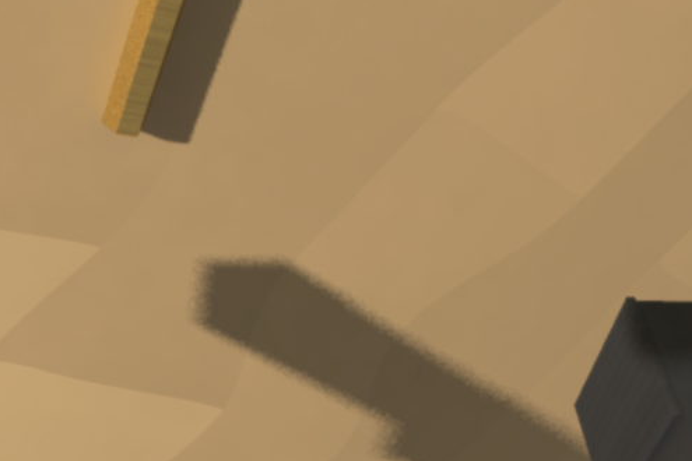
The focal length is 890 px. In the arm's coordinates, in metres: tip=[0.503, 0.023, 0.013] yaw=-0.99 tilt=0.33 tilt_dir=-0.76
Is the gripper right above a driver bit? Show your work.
Driver bit: at (155, 23)
Where the gripper would land: (53, 52)
Gap right in the picture ≈ 0.017 m
Gap up in the picture ≈ 0.007 m
Picture right, in the arm's axes = (cos(yaw), sin(yaw)) = (cos(-0.99), sin(-0.99)) = (0.549, -0.836)
Picture up, in the arm's axes = (-sin(yaw), cos(yaw)) = (0.836, 0.549)
Move = gap right × picture right + gap up × picture up = 0.017 × (0.549, -0.836) + 0.007 × (0.836, 0.549) = (0.015, -0.010) m
New position = tip + move = (0.503, 0.023) + (0.015, -0.010) = (0.518, 0.013) m
Length of the move = √(0.015² + (-0.010)²) = 0.018 m
Lined up (within 0.02 m)? 0.018 < 0.02, so yes
